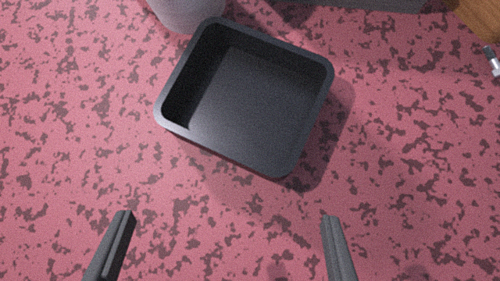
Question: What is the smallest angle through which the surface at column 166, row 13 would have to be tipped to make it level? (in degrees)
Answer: 86

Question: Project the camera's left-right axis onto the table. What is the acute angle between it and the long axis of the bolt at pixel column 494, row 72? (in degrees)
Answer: 73

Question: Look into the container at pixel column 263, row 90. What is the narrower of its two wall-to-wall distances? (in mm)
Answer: 89

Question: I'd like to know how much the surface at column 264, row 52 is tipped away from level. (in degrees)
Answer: 90

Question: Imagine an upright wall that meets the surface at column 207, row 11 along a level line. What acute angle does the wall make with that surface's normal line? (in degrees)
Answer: 86

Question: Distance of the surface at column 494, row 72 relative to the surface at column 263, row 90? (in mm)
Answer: 192

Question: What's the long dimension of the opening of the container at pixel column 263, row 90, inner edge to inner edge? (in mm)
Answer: 103

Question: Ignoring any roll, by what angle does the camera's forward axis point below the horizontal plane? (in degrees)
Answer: 77

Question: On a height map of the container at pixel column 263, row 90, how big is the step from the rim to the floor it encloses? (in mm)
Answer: 30

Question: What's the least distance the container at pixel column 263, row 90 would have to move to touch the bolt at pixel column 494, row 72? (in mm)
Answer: 137

